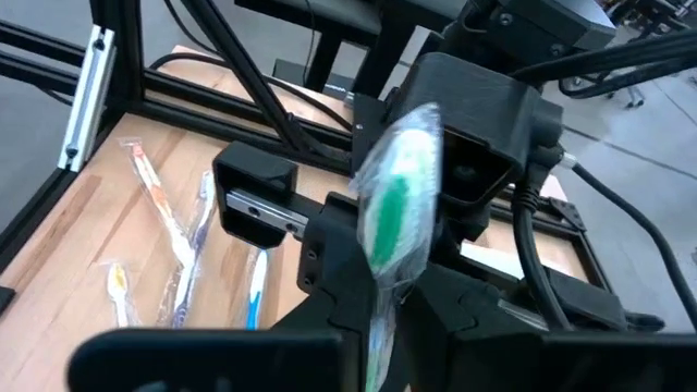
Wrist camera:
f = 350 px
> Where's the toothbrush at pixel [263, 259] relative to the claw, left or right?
Left, as far as I can tell.
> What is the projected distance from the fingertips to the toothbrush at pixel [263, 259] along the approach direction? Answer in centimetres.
Roughly 23.7 centimetres.
